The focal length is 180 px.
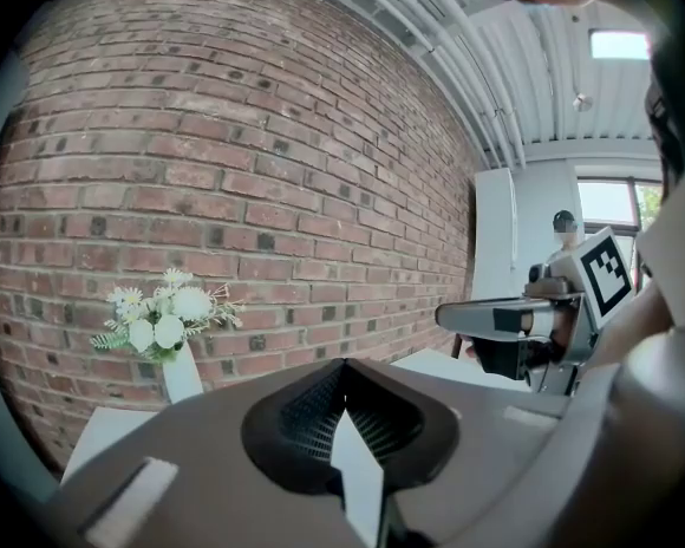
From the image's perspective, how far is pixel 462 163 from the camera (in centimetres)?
105.3

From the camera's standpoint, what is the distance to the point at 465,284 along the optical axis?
1181 mm

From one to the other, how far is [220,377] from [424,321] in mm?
855

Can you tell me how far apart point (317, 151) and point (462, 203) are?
110.0cm

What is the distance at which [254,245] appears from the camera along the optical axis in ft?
1.194

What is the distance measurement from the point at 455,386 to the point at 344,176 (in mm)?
535

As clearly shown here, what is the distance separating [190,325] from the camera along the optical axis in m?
0.233

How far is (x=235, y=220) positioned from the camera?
1.099ft

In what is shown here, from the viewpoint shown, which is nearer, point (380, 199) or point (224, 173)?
point (224, 173)

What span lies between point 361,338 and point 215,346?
0.429m

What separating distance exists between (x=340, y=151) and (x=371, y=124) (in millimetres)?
211

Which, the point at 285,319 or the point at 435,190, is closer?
the point at 285,319

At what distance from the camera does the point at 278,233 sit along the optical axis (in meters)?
0.391

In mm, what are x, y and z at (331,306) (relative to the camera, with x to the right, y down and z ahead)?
(-32, 92, 495)

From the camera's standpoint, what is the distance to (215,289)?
32.4cm

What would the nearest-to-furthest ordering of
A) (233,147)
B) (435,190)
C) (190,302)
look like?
(190,302), (233,147), (435,190)

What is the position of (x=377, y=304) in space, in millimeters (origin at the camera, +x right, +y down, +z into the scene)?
(121, 105, 607)

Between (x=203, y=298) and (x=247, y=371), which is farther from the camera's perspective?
(x=247, y=371)

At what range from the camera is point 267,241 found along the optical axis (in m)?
0.380

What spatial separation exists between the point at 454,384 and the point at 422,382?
15 mm

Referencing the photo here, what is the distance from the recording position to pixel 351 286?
53.1 centimetres

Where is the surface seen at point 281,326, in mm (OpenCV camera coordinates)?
(-149, 129, 416)

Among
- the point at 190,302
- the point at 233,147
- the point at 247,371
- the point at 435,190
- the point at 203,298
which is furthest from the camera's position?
the point at 435,190
